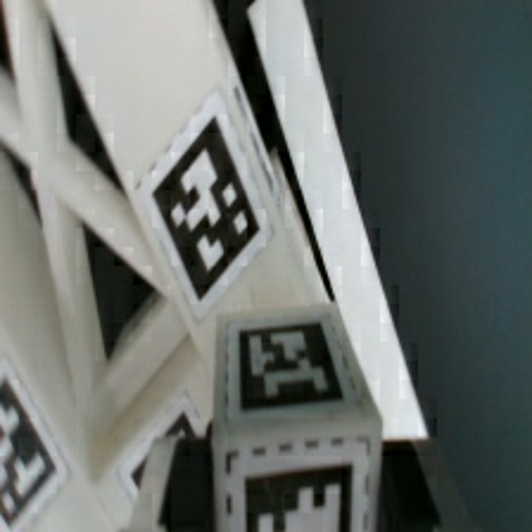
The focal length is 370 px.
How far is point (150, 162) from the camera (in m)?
0.131
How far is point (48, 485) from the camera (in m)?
0.144
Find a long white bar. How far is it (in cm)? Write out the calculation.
Pixel: (281, 29)
Edges: (315, 225), (360, 212)
Apparent size = sqrt((360 - 315)**2 + (225 - 212)**2) = 47 px
True size ~ 2.1 cm
Distance from the camera = focal length * true size / apparent size = 370 * 2.1 / 47 = 16.5 cm
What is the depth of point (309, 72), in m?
0.157
